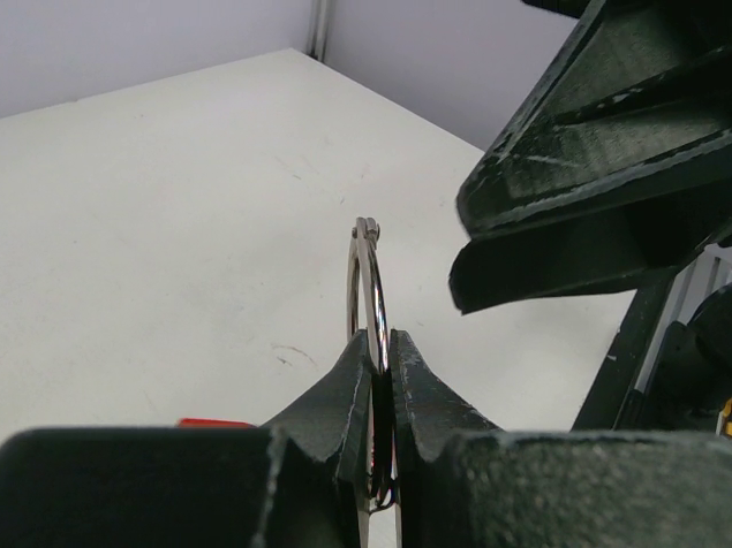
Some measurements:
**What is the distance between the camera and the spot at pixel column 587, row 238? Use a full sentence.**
The range from the camera to the spot at pixel column 587, row 238 is 16.7 centimeters.

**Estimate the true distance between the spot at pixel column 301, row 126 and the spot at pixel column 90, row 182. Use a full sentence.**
The Euclidean distance from the spot at pixel column 301, row 126 to the spot at pixel column 90, row 182 measures 28.5 centimeters.

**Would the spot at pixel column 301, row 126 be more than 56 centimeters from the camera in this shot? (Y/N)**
Y

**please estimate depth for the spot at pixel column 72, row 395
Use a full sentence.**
The camera is separated from the spot at pixel column 72, row 395 by 37.8 centimeters.

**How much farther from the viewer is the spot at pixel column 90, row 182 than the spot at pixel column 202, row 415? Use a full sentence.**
Subtracting the depth of the spot at pixel column 202, row 415 from that of the spot at pixel column 90, row 182 gives 16.3 centimeters.

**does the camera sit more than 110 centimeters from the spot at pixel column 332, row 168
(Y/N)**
N

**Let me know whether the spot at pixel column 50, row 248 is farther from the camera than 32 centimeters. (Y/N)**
Y

